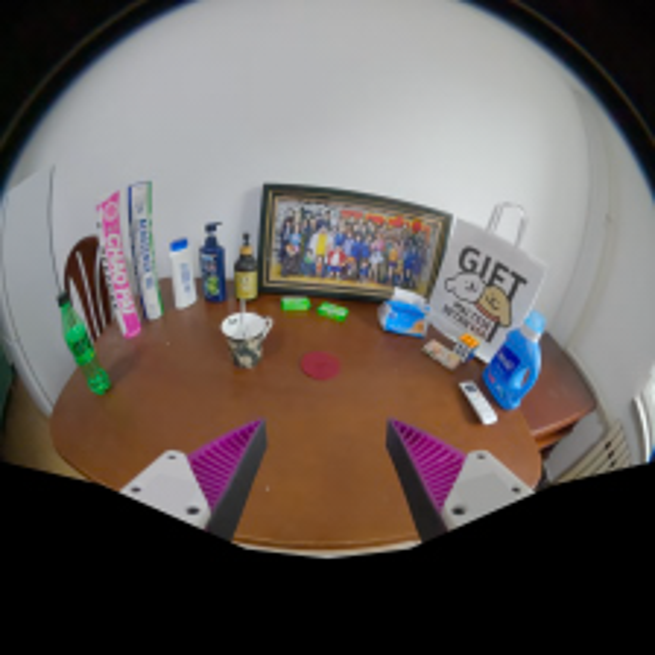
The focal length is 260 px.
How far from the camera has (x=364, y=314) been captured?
799 mm

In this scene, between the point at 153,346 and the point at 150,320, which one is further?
the point at 150,320

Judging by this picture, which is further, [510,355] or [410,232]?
[410,232]

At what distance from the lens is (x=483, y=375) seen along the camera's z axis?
59.7 cm

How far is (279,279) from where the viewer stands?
81.2 cm

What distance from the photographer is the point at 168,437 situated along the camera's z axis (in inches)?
14.37

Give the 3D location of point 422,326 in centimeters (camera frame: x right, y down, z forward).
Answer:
(27.7, -0.2, 71.6)

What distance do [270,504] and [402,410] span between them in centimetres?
32.2

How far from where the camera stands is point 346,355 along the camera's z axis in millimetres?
627

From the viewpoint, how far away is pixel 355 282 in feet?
2.736

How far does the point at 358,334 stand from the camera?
704 millimetres

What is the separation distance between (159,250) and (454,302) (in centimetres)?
104.9

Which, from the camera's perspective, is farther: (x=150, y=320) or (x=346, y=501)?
(x=150, y=320)

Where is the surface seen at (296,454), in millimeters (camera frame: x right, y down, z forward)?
(-53, 218, 395)

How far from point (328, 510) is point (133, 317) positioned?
64.8 cm

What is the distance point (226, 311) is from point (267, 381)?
0.990 ft

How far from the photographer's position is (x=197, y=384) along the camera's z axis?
0.481 meters
